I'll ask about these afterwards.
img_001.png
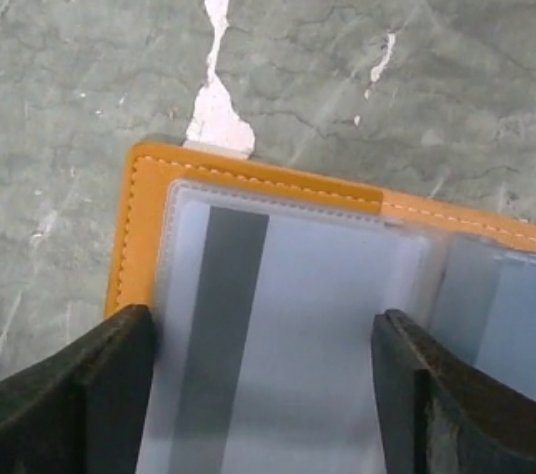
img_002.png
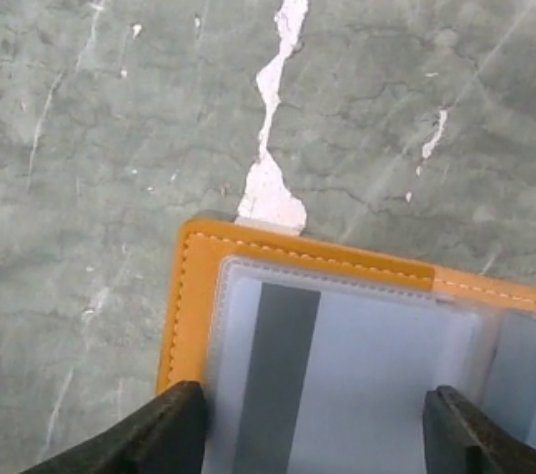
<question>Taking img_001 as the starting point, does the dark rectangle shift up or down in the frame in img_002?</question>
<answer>Down.</answer>
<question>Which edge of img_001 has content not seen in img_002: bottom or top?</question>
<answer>Bottom.</answer>
